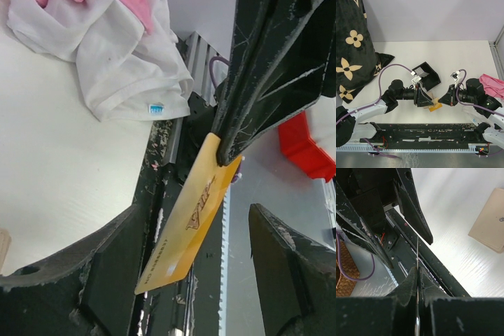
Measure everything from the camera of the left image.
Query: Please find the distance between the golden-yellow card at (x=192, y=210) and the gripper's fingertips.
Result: 0.4in
